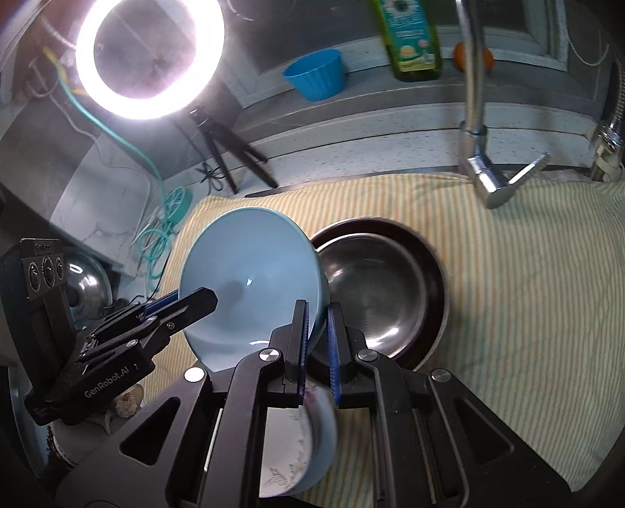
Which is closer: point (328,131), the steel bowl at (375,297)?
steel bowl at (375,297)
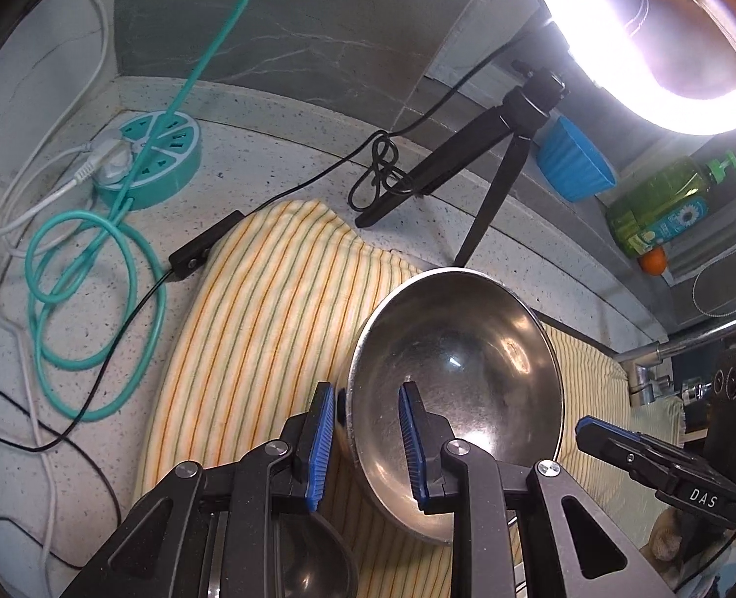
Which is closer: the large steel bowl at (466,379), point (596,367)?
large steel bowl at (466,379)
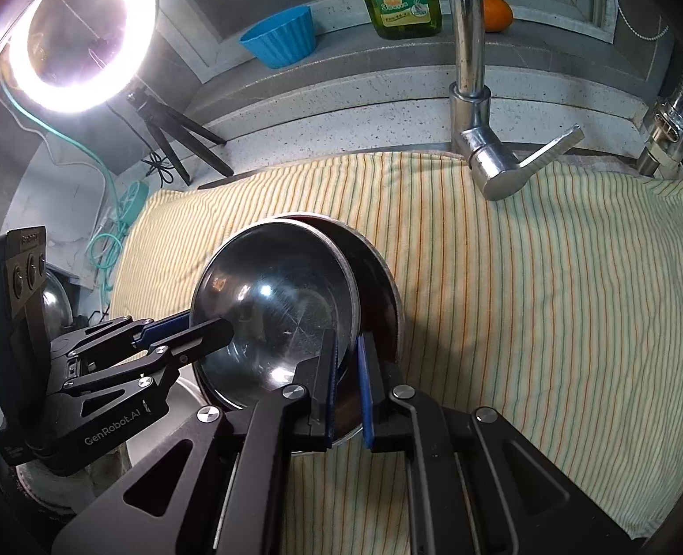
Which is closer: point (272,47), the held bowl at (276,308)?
held bowl at (276,308)
